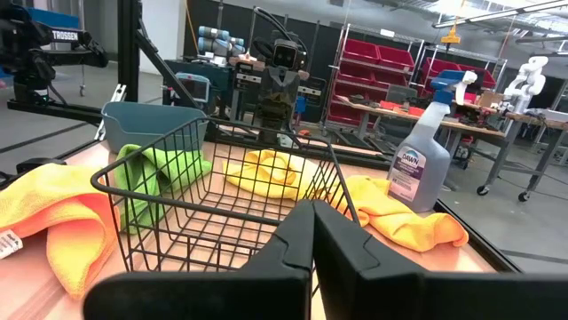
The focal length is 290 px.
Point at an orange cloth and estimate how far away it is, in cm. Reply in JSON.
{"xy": [414, 231], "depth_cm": 44.1}
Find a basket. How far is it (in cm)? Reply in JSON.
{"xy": [216, 227], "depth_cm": 39.6}
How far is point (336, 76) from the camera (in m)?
3.881
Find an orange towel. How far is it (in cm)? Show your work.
Position in the image: (51, 200)
Endpoints: (23, 176), (108, 255)
Apparent size = sqrt((108 - 23)**2 + (255 - 176)**2) = 116 px
True size ~ 12.7 cm
Depth = focal length * true size / apparent size = 290 * 12.7 / 116 = 31.8 cm
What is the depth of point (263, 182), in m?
0.516
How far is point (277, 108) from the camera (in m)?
0.717
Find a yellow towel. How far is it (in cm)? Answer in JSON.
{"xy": [277, 174], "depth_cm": 52.2}
